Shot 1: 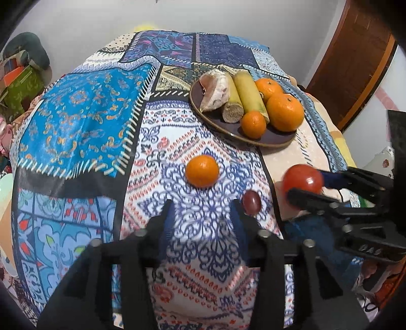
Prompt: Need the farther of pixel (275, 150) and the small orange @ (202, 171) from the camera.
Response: Pixel (275, 150)

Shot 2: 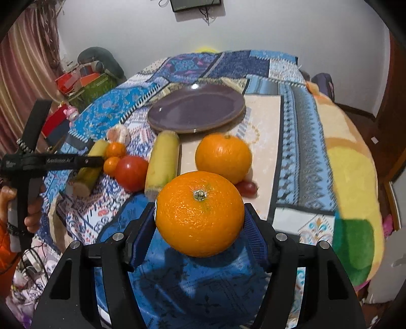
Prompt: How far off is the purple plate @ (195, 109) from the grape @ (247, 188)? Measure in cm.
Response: About 19.9 centimeters

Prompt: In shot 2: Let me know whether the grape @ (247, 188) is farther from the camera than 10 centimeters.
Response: Yes

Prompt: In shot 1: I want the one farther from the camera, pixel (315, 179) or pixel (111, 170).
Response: Pixel (111, 170)

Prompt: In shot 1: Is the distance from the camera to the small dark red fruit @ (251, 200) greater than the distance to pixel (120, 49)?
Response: No

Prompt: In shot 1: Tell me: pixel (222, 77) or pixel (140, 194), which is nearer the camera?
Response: Pixel (140, 194)

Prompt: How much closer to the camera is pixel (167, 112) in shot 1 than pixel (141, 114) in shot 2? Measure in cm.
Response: 11.9 centimeters

